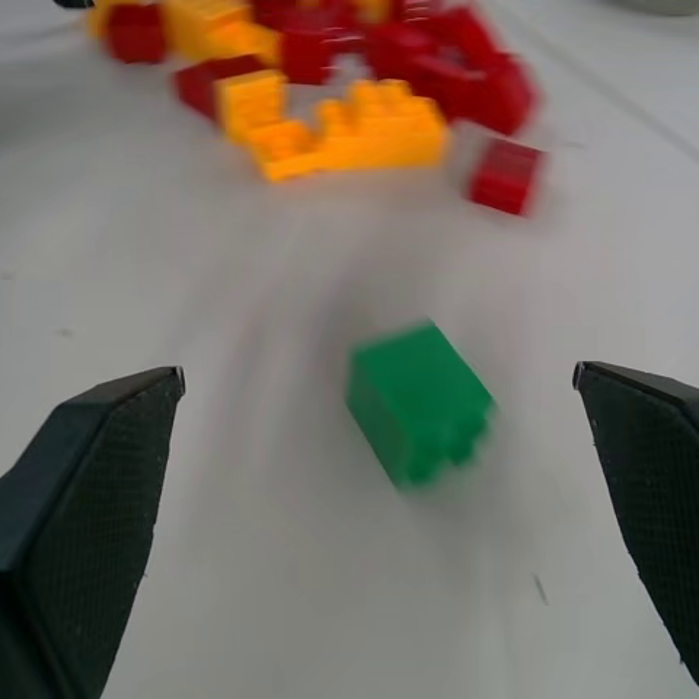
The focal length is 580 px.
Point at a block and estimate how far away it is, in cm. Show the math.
Pixel: (420, 404)
Edges: (381, 337), (457, 465)
Size in pixels = √((457 - 381)² + (465 - 337)²) = 149 px
Actual size ≈ 4.7 cm
Depth = focal length × actual size / size in pixels = 580 × 4.7 / 149 = 18.3 cm
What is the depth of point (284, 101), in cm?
32.1
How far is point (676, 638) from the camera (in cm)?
7.4
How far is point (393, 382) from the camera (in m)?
0.172
